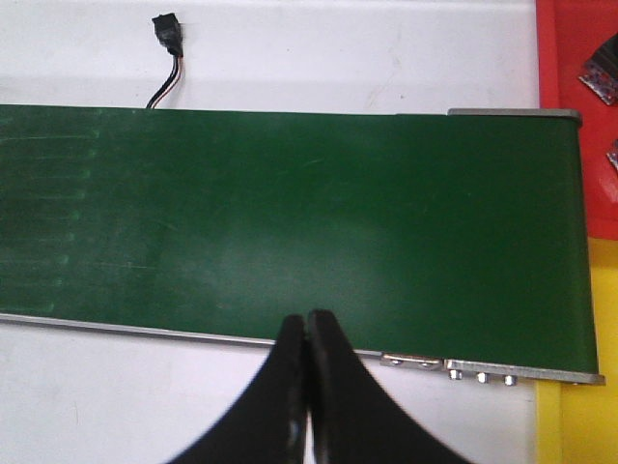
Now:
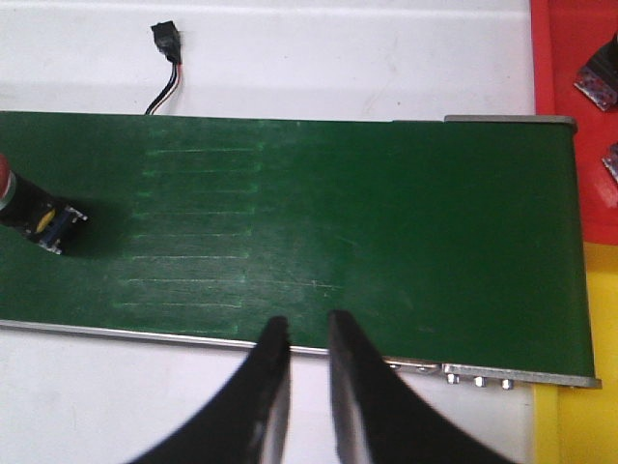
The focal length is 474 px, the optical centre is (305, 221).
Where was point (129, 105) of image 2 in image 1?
[131, 99]
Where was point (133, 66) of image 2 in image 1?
[134, 59]
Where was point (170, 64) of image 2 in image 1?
[171, 57]
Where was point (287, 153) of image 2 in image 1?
[289, 146]
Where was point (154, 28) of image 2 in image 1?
[155, 20]
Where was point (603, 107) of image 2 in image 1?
[609, 101]
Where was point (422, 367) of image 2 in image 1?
[424, 363]
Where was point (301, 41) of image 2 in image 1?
[304, 33]
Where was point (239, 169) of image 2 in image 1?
[241, 163]
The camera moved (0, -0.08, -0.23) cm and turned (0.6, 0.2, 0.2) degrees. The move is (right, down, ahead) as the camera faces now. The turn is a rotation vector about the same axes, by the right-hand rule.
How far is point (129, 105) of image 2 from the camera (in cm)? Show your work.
Same point in image 1: (131, 99)
Lens distortion: small
Corrected for the turn = (131, 99) rotated by (-0.6, -0.2, -0.2) degrees = (129, 105)
Shift in x = 129 - 129 = 0 px, too small to triangulate
Depth ≈ 42.6 cm
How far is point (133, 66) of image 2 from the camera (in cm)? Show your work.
Same point in image 1: (134, 59)
Lens distortion: small
Corrected for the turn = (134, 59) rotated by (-0.6, -0.2, -0.2) degrees = (132, 65)
Shift in x = 132 - 133 = -1 px, too small to triangulate
Depth ≈ 44.1 cm
